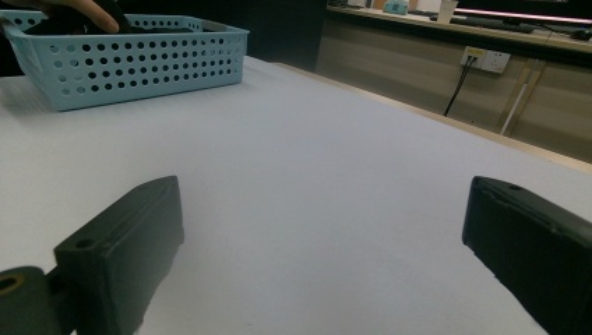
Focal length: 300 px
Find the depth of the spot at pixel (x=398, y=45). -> 147.0cm.
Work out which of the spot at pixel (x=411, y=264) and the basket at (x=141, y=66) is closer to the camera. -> The spot at pixel (x=411, y=264).
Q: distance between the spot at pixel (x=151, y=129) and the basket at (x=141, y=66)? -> 10.7cm.
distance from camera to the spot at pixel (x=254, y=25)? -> 110.5cm.
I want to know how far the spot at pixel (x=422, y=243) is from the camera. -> 22.0cm.
